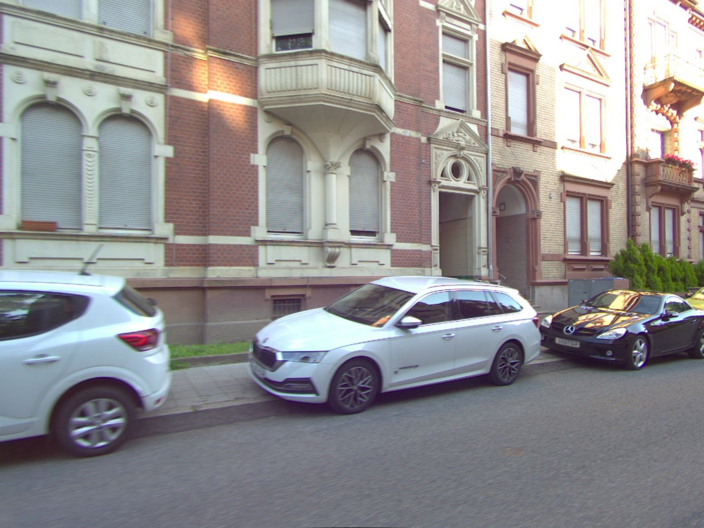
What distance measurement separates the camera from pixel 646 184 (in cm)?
1736

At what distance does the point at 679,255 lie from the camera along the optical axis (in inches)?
741

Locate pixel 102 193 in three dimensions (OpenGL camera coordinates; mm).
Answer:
(-4842, 1313, -8464)

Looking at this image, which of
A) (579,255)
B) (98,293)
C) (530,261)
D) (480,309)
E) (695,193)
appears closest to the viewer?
(98,293)

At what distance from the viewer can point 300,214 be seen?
1023cm

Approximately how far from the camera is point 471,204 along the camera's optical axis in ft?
43.8

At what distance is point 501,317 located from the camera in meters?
6.40

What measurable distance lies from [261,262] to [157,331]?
5.26m

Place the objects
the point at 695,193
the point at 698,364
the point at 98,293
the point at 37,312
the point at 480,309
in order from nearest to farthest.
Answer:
the point at 37,312, the point at 98,293, the point at 480,309, the point at 698,364, the point at 695,193

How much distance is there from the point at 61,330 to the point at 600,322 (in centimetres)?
788

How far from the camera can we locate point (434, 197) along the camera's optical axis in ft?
40.5

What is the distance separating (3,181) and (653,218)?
21.8 metres

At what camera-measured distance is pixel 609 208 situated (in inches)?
663

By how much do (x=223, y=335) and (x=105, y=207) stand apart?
334 cm

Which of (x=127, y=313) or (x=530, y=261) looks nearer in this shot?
(x=127, y=313)

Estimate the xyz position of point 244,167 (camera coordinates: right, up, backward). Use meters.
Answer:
(-2.33, 2.00, -9.42)

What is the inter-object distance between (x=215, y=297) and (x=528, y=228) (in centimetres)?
1055

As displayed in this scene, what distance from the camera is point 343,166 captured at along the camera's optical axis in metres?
10.6

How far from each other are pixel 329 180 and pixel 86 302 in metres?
7.01

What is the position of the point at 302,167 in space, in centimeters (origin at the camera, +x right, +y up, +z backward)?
(-118, 220, -1029)

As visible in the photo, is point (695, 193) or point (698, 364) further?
point (695, 193)

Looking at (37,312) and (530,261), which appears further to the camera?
(530,261)

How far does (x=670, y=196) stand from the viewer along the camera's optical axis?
735 inches
